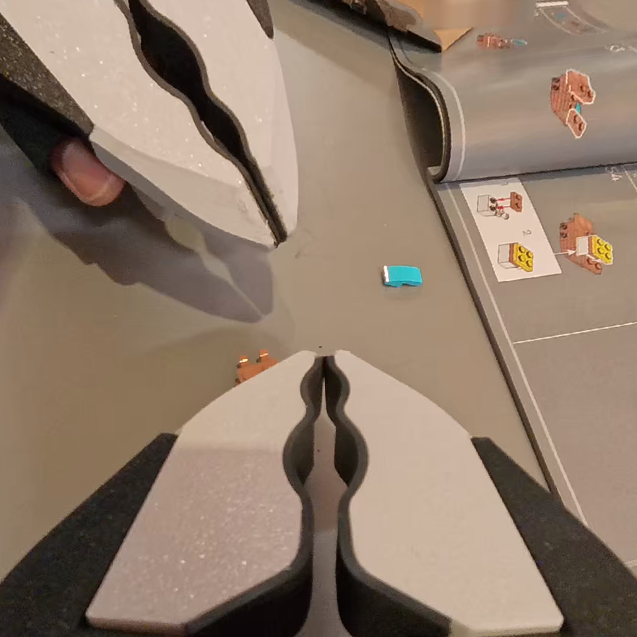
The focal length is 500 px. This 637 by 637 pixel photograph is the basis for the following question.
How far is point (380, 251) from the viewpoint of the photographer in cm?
23.9

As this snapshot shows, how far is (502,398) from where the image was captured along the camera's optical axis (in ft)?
0.664

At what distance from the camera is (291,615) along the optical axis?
0.219 ft

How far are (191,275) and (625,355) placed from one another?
0.630ft

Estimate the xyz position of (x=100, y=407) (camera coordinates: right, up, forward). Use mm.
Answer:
(-83, -36, 189)

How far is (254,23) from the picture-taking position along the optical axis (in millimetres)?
161

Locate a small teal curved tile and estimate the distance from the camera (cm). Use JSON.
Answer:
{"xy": [402, 276], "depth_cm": 22.7}

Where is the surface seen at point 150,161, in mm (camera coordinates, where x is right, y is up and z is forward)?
(-45, 40, 145)

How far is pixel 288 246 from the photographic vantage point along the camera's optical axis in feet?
0.777

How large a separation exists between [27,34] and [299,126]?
0.503 ft

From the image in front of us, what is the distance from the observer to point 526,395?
20.0 centimetres

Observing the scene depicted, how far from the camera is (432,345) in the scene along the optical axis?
214 millimetres

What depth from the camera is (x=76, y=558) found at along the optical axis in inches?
2.64
